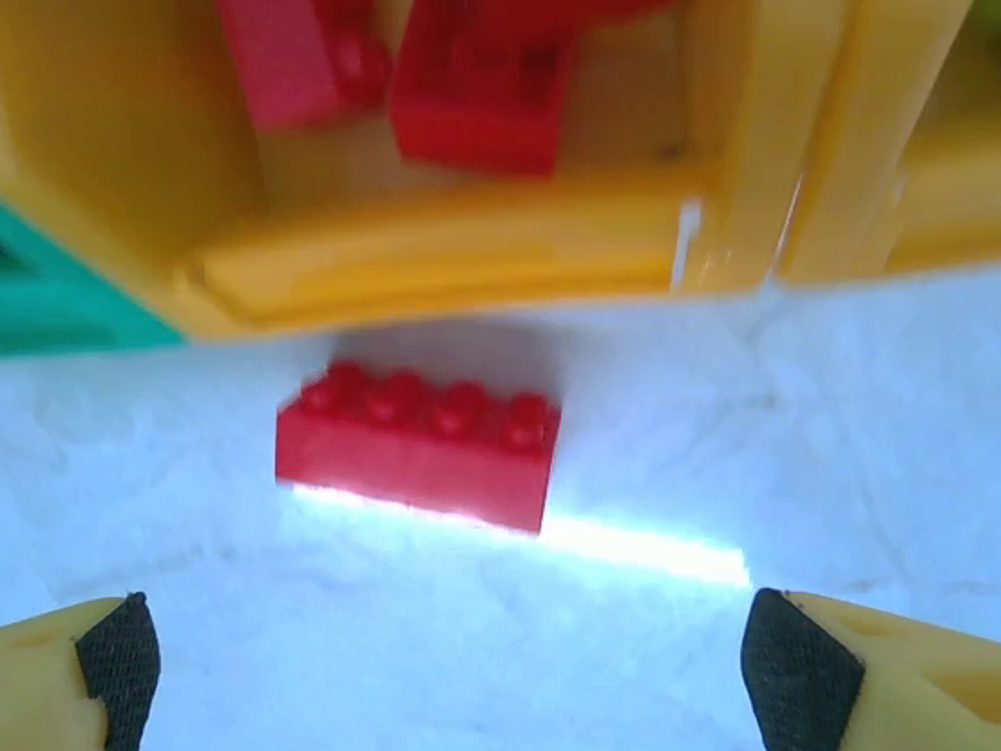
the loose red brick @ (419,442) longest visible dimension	6.3 centimeters
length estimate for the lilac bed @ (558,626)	lilac bed not visible
